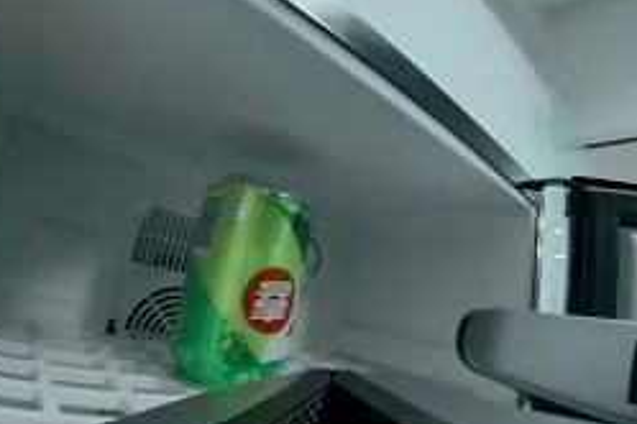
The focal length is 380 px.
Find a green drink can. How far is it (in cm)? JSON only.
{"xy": [244, 282], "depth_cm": 18.8}
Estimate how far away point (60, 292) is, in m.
0.236
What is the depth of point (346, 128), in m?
0.205
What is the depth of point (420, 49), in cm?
114.6
